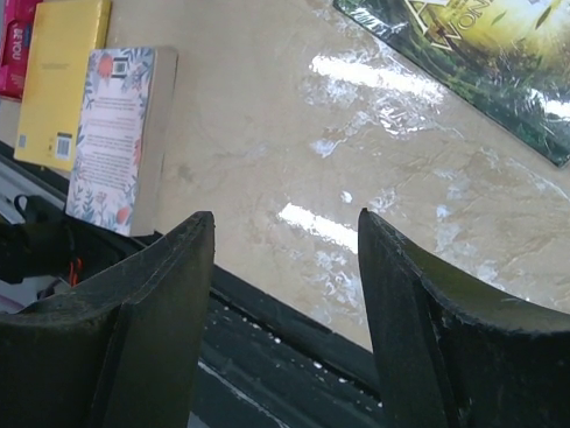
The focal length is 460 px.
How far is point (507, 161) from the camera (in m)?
0.315
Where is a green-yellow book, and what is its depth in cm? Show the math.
Position in the image: (70, 27)
Endpoints: (47, 166), (75, 0)
Apparent span = sqrt((75 - 47)**2 + (166 - 0)**2) = 168 px
Physical span ~ 21.4 cm
Distance from the camera = focal length * physical span / apparent span = 460 * 21.4 / 168 = 58.6 cm
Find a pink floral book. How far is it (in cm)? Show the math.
Position in the image: (129, 83)
Endpoints: (108, 229), (133, 47)
Apparent span = sqrt((133 - 108)**2 + (229 - 47)**2) = 184 px
Physical span ~ 19.6 cm
Distance from the camera = focal length * physical span / apparent span = 460 * 19.6 / 184 = 49.0 cm
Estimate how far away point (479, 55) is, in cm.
31.6
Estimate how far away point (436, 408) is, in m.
0.071
